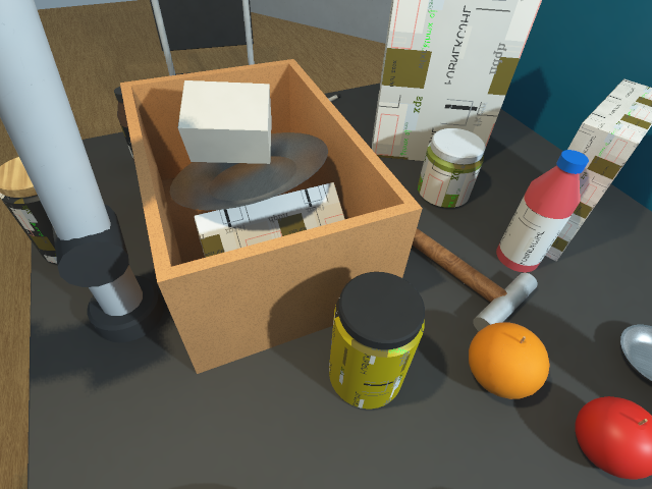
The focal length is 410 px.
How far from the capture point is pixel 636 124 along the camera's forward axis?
0.479 m

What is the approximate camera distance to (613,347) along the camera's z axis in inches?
19.90

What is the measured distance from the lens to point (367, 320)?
35.2cm

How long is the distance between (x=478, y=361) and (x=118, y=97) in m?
0.632

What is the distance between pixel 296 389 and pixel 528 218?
1.188 feet

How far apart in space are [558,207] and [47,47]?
1.744 ft

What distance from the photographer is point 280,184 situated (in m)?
0.497

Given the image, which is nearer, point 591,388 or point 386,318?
point 386,318

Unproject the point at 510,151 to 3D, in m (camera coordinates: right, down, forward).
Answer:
(0.363, -0.183, 0.796)

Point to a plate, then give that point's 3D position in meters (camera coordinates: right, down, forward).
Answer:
(250,177), at (-0.099, -0.087, 0.530)

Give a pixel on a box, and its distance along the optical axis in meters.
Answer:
(606, 150), 0.477 meters

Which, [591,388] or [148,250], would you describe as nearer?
[591,388]

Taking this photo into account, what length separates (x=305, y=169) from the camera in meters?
0.503

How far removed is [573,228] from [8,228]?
2.204 metres

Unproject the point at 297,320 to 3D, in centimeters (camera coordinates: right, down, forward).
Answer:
(-3.2, 8.8, 46.8)

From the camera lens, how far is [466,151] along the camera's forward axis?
0.608 meters

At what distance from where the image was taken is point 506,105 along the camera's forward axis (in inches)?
35.23

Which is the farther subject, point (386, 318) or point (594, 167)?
point (594, 167)

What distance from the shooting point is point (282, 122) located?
0.705m
